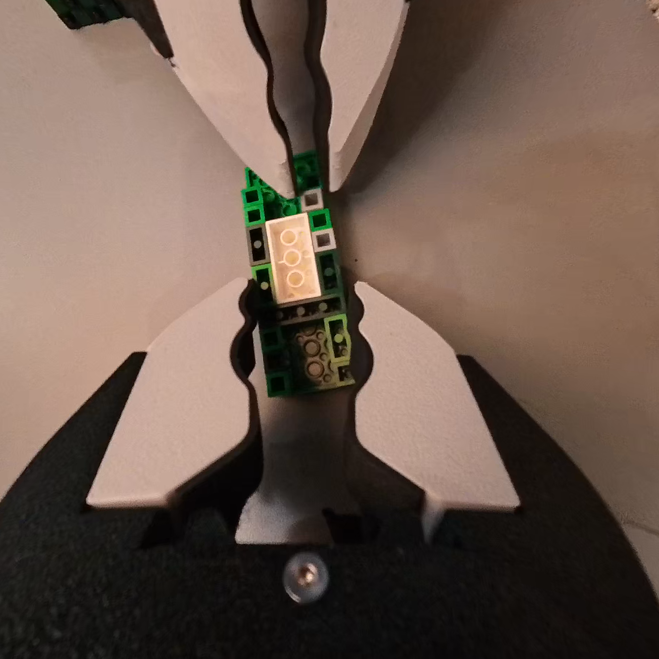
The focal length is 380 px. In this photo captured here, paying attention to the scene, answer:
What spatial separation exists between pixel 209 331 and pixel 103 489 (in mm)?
46

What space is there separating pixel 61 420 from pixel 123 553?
0.130 metres

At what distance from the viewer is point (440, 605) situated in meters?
0.050

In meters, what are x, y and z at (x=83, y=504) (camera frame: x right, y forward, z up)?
(-0.040, 0.060, -0.028)

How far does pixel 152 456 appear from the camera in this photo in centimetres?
6.8

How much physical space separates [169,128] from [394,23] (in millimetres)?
119

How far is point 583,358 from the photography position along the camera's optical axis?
0.138 metres

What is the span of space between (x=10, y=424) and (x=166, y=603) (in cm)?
16.2

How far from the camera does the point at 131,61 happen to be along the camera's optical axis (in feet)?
0.590

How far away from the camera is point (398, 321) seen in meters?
0.107

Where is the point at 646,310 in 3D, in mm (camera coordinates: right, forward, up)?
(107, 138, 7)

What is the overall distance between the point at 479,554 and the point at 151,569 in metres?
0.046

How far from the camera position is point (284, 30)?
0.565 ft

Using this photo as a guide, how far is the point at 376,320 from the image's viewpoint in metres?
0.108

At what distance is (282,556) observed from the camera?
0.173ft

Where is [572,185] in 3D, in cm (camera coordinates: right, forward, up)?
(9.0, 14.7, 5.4)

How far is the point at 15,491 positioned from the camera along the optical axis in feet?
0.198

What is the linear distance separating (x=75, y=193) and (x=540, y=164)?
0.205 metres
